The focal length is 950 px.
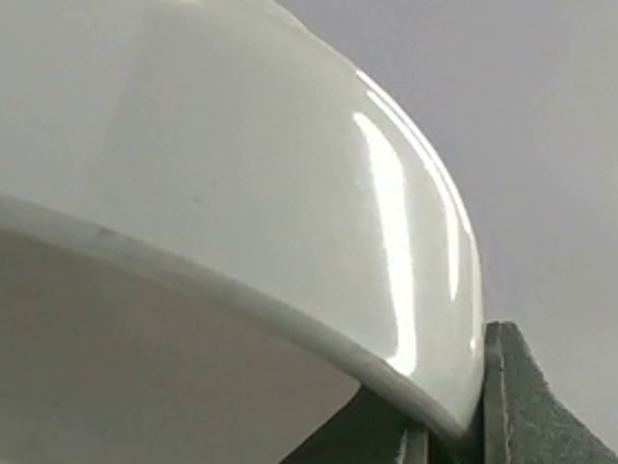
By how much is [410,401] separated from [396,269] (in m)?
0.01

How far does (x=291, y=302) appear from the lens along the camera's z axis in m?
0.09

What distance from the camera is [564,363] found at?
32.20 inches

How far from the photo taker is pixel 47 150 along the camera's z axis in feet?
0.28

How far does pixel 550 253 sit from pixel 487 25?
206mm

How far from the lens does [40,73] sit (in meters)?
0.09

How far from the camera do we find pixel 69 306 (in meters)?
0.17

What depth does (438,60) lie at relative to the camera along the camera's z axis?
2.550 feet

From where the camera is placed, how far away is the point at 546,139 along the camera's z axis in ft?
2.64

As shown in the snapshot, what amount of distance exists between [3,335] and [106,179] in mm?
96

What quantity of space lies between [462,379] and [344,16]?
677 millimetres

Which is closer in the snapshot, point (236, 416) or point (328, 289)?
point (328, 289)

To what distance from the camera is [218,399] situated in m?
0.17

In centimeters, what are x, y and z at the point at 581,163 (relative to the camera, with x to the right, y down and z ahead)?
(24.3, -6.1, 81.4)

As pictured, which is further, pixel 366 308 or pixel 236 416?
pixel 236 416

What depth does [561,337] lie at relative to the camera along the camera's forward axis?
0.81 metres

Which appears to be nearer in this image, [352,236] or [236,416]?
[352,236]

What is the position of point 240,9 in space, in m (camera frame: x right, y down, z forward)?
(-0.007, -0.024, 0.103)

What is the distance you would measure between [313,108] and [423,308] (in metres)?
0.02

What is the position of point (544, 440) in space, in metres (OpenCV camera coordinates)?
(0.023, 0.020, 0.090)
